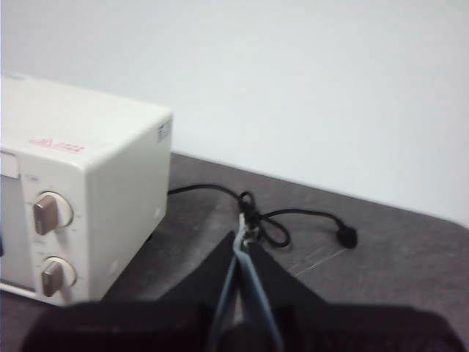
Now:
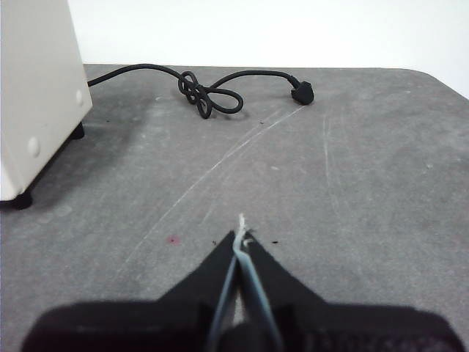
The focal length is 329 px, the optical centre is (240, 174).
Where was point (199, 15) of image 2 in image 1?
[270, 136]
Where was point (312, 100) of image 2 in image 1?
[354, 246]
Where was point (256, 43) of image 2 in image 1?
[315, 167]
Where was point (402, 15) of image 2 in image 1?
[459, 176]
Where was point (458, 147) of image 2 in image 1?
out of view
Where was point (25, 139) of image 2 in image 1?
[110, 264]
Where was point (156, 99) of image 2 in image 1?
[216, 208]
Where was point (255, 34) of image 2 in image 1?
[315, 160]
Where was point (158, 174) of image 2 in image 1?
hidden
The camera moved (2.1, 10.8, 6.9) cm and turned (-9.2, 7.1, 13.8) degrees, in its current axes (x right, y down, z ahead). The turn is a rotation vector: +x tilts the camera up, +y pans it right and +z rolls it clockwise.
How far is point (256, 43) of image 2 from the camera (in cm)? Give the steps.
In image 1: (315, 167)
Lens distortion: small
Without the rotation = (315, 167) rotated by (9.2, -7.1, -13.8) degrees = (264, 102)
Shift in y = 102 − 43 = 59 px
Pixels from centre = 102 − 174 = -72 px
Depth = (focal length × move down − pixels from centre × move ahead) ÷ shift = (329 × 10.8 − (-72) × 6.9) ÷ 59 = (3553.2 − (-496.8)) ÷ 59 = 4050 ÷ 59 = 68.6 cm
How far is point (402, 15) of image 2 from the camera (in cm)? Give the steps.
In image 1: (459, 176)
Lens distortion: small
Without the rotation = (459, 176) rotated by (9.2, -7.1, -13.8) degrees = (397, 79)
Shift in y = 79 − 15 = 64 px
Pixels from centre = 79 − 174 = -95 px
Depth = (focal length × move down − pixels from centre × move ahead) ÷ shift = (329 × 10.8 − (-95) × 6.9) ÷ 64 = (3553.2 − (-655.5)) ÷ 64 = 4208.7 ÷ 64 = 65.8 cm
